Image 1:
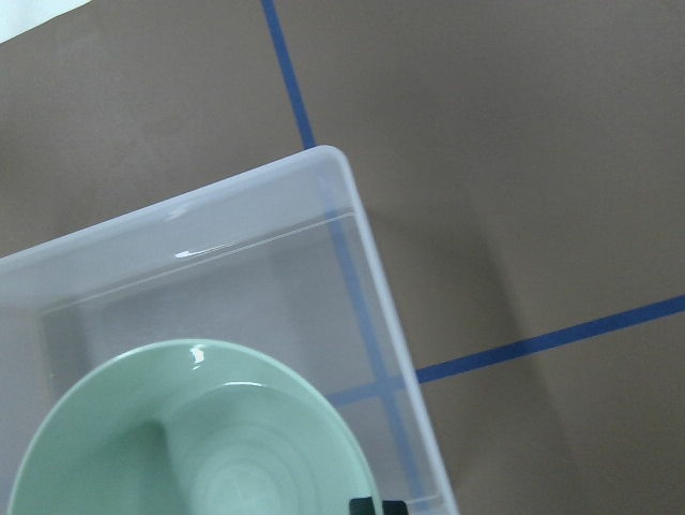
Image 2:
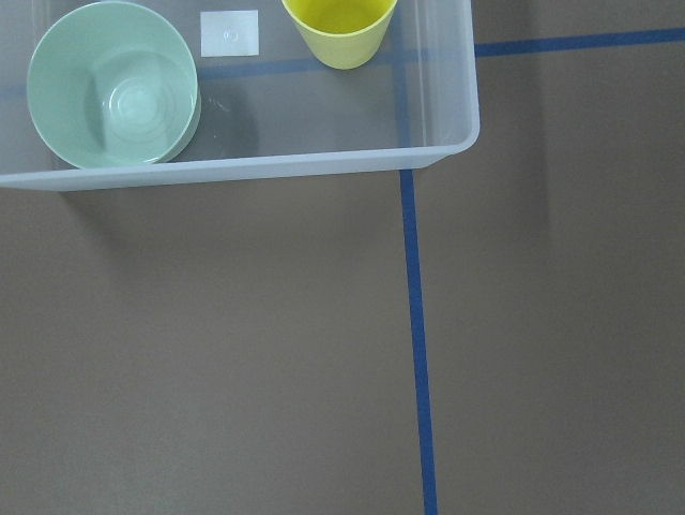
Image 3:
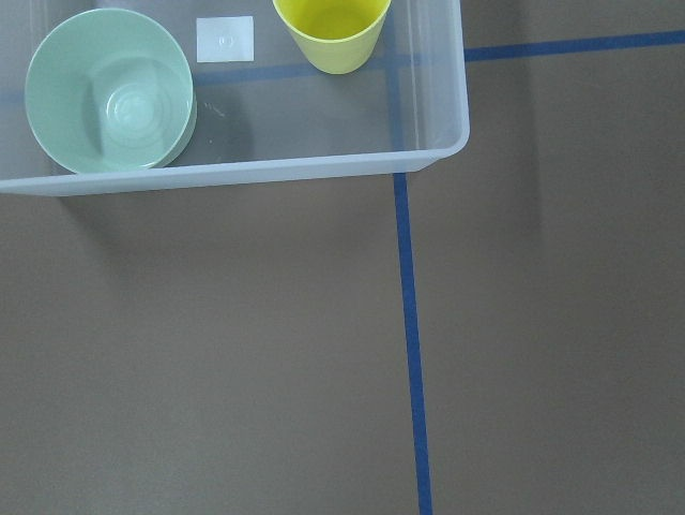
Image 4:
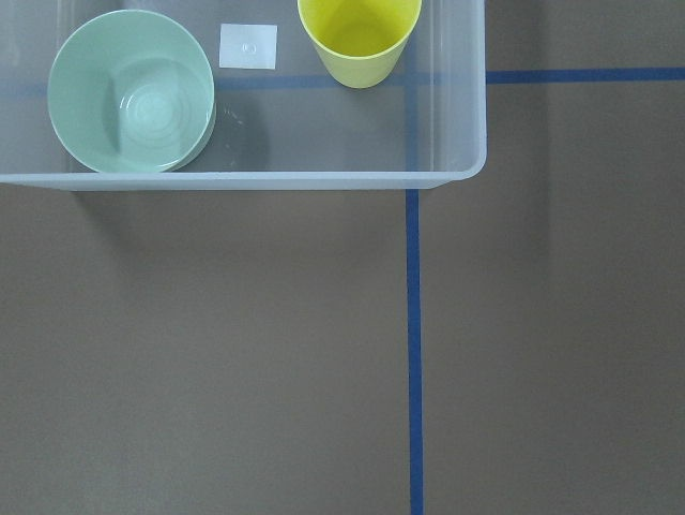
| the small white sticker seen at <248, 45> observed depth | 39.1 cm |
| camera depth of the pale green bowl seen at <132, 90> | 39.1 cm |
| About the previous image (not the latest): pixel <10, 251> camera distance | 39.2 cm |
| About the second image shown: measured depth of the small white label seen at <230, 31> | 38.1 cm |
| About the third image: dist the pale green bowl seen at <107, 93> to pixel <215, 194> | 11.5 cm |
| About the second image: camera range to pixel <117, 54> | 37.6 cm |
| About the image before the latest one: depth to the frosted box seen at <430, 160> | 30.4 cm |
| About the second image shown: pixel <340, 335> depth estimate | 38.0 cm |
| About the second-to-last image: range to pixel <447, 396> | 38.2 cm |
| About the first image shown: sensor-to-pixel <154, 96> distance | 42.9 cm |
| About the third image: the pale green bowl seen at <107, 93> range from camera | 38.6 cm |
